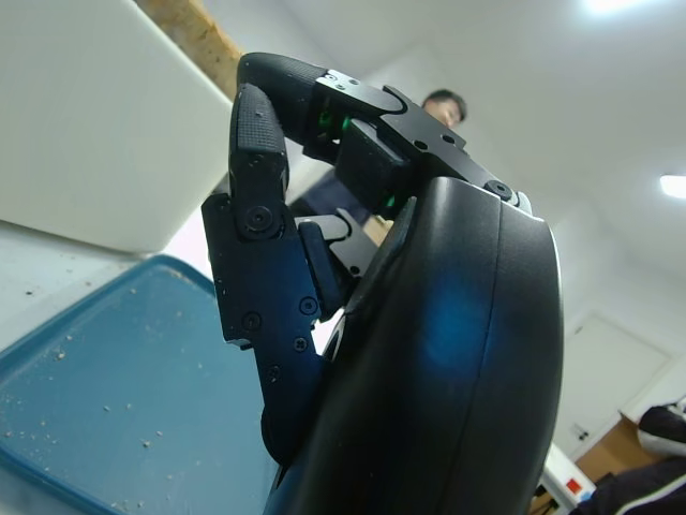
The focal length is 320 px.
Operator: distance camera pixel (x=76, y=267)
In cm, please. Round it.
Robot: 22 centimetres
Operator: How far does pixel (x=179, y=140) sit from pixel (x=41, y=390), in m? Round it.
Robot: 0.18 metres
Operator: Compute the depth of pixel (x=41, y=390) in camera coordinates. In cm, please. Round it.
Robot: 14 centimetres
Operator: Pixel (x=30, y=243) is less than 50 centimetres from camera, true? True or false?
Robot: True
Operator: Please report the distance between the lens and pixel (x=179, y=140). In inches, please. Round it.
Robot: 10 inches
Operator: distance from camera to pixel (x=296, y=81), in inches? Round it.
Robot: 4 inches
